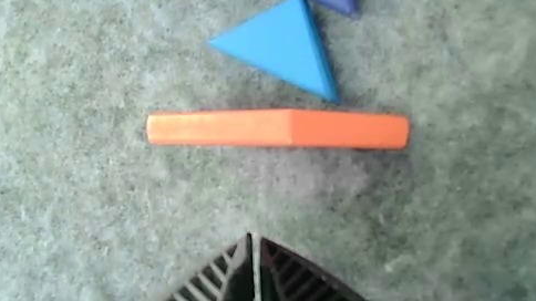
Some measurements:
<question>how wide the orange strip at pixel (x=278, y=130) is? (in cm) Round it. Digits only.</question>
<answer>1</answer>
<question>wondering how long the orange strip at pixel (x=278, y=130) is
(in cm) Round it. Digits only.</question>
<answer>8</answer>
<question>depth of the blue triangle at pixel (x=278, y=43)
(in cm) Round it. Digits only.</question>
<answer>17</answer>
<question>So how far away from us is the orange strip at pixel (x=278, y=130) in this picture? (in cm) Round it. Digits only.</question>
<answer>14</answer>
